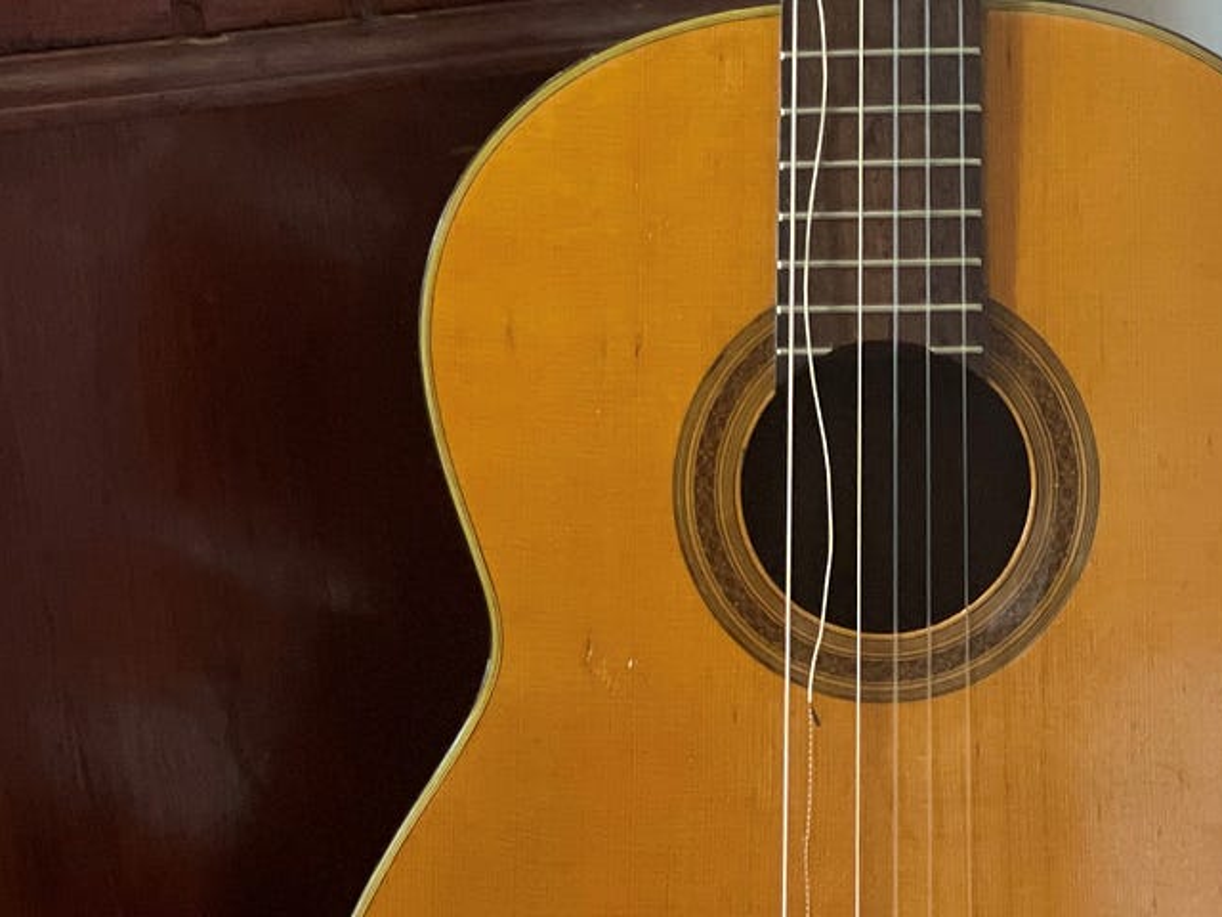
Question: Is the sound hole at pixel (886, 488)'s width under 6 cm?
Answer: no

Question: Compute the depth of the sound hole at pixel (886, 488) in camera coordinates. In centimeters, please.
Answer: 83.2 cm

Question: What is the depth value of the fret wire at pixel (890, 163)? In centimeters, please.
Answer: 79.8 cm

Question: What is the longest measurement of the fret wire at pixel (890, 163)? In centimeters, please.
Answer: 5.6 cm

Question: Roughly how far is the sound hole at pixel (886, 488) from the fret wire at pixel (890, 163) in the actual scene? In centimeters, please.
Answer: 9.9 cm

